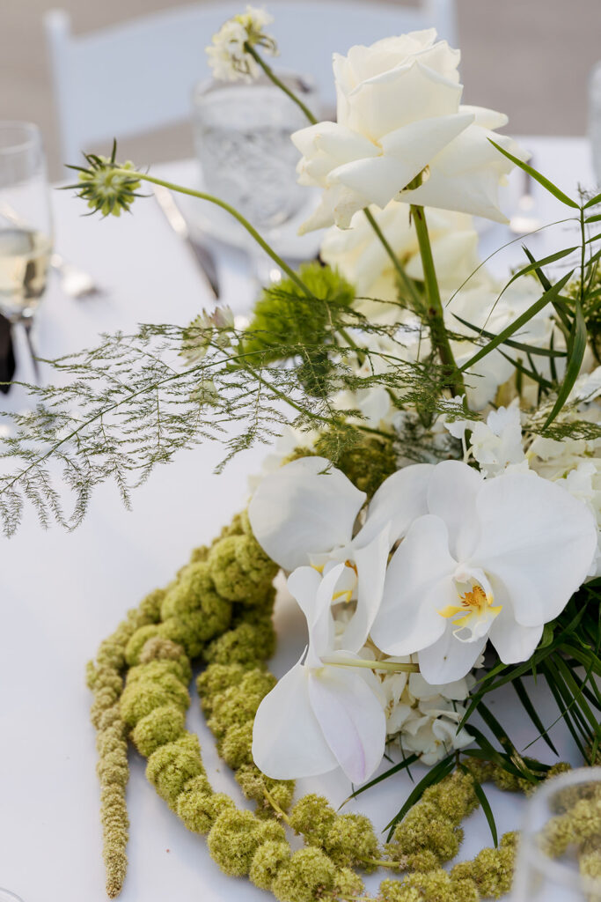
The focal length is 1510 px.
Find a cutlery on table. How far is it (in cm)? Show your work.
Position in the image: (186, 238)
Edge pixels: (156, 185), (218, 299)
Span in the image = √((218 − 156)² + (299 − 185)²) = 130 px
True span ≈ 9.2 cm
Distance = focal length × true span / span in the image = 1510 × 9.2 / 130 = 106.9 cm
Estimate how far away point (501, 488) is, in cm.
58.1
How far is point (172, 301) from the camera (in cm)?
98.6
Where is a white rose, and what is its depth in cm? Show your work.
Position in the image: (402, 136)
Edge pixels: (294, 141), (514, 143)
Span in the image = √((514 − 294)² + (143 − 141)²) = 220 px
True span ≈ 8.6 cm
Distance = focal length × true span / span in the image = 1510 × 8.6 / 220 = 59.0 cm
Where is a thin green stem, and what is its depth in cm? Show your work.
Position in the image: (230, 212)
Edge pixels: (115, 166), (311, 295)
Span in the image = √((311 − 115)² + (295 − 166)²) = 235 px
True span ≈ 10.1 cm
Distance = focal length × true span / span in the image = 1510 × 10.1 / 235 = 64.9 cm
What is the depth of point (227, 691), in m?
0.638
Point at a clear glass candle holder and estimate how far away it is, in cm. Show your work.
Position in the image: (252, 147)
Edge pixels: (239, 82), (267, 235)
Span in the image = √((267 − 239)² + (235 − 82)²) = 156 px
True span ≈ 10.2 cm
Distance = focal length × true span / span in the image = 1510 × 10.2 / 156 = 98.7 cm
